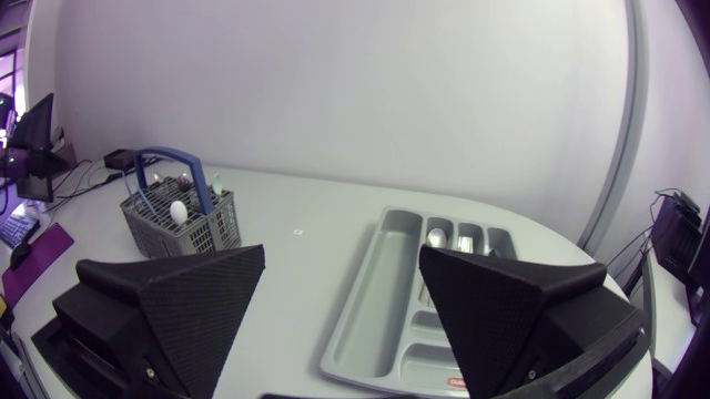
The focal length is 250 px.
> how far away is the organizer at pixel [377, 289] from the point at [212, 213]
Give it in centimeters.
roughly 29.5 cm
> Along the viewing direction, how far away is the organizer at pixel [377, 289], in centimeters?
roughly 38.7 cm
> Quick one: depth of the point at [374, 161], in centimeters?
roughly 72.0 cm
